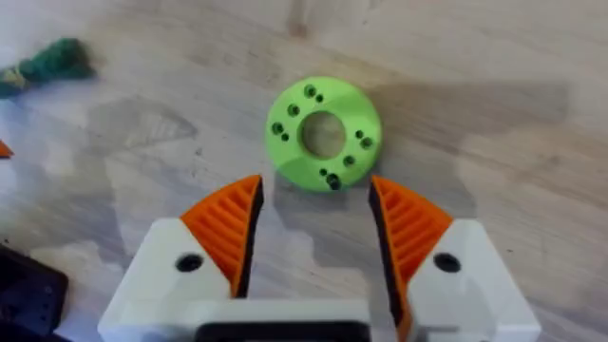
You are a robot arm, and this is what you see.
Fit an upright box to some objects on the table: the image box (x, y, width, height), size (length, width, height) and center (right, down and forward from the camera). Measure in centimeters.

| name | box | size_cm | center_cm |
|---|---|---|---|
| green plastic ring | [265, 77, 117, 115] | [8.7, 8.6, 1.8] | [1.5, -2.8, 27.2] |

